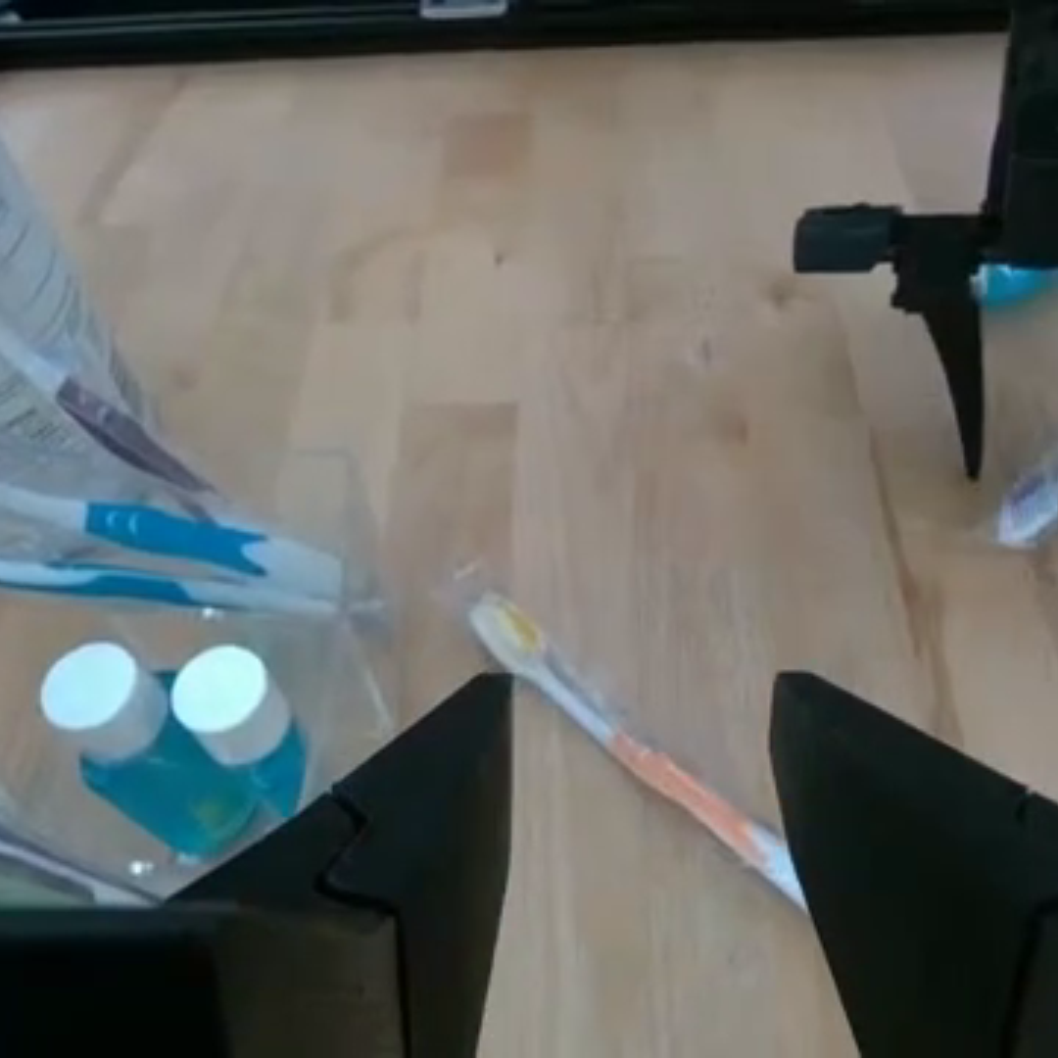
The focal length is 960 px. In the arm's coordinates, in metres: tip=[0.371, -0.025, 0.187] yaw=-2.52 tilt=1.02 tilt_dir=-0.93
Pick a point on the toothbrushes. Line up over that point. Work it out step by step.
Toothbrushes: at (160, 533)
Going straight down, the gripper lands at: (615, 1032)
Offset right in the picture ~ -0.111 m
Offset up in the picture ~ 0.097 m
Picture right, in the arm's axes = (cos(yaw), sin(yaw)) = (cos(-2.52), sin(-2.52)) = (-0.813, -0.582)
Picture up, in the arm's axes = (-sin(yaw), cos(yaw)) = (0.582, -0.813)
Move = offset right * picture right + offset up * picture up = -0.111 * (-0.813, -0.582) + 0.097 * (0.582, -0.813) = (0.147, -0.014) m
Target = tip + move = (0.371, -0.025) + (0.147, -0.014) = (0.518, -0.039) m
Length of the move = sqrt(0.147**2 + (-0.014)**2) = 0.148 m
Already lined up (within 0.02 m)? 0.148 >= 0.02, so no
